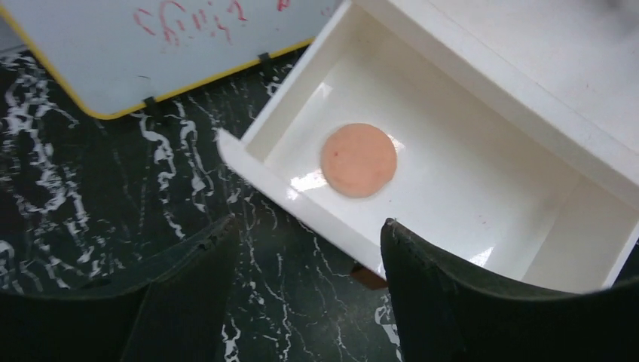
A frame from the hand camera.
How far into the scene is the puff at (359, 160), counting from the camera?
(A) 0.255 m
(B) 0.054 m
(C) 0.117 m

A

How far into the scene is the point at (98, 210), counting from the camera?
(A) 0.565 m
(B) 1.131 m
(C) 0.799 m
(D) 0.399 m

D

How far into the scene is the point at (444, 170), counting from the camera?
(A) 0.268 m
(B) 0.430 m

A

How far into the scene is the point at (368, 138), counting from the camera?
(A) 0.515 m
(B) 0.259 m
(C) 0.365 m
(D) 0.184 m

B

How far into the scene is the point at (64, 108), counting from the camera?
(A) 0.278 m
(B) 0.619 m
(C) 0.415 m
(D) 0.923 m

C

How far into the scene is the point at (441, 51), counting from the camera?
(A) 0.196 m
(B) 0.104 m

A

